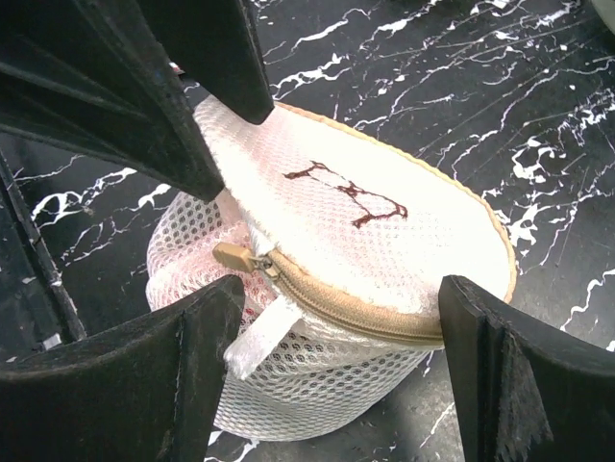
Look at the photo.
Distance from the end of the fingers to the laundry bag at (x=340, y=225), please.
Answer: 2.3 centimetres
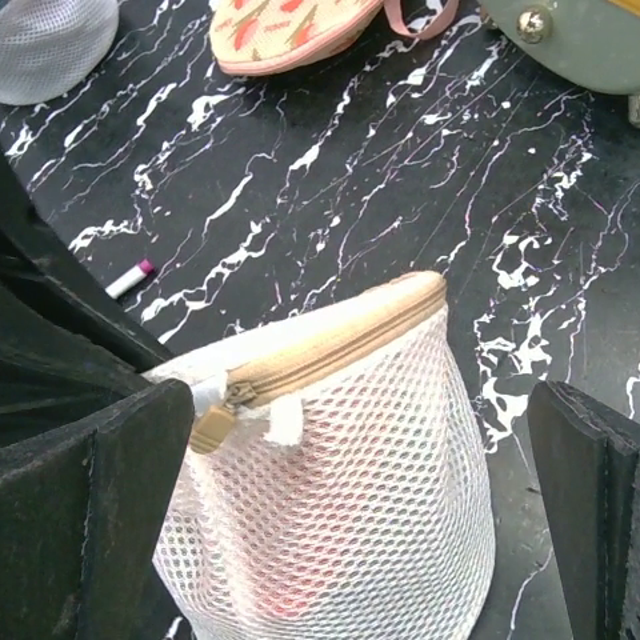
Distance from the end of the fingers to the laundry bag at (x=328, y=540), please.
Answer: 8.4 centimetres
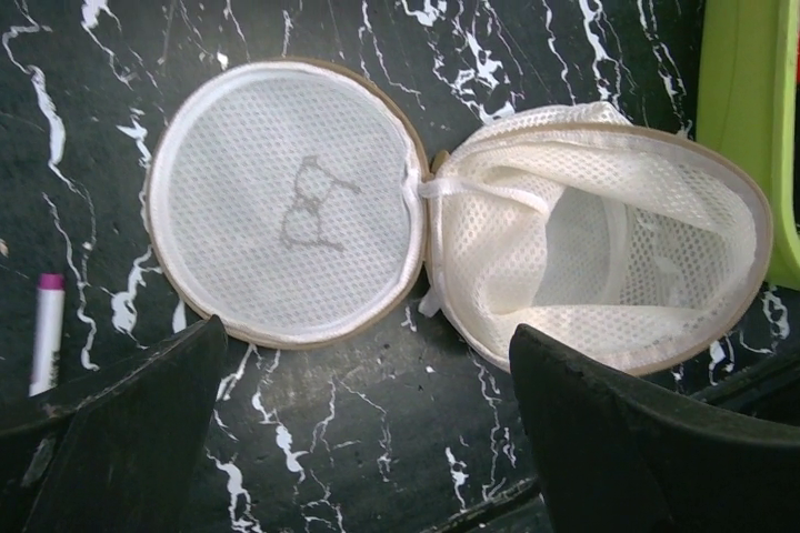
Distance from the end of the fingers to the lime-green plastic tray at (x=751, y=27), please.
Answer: 36.3 centimetres
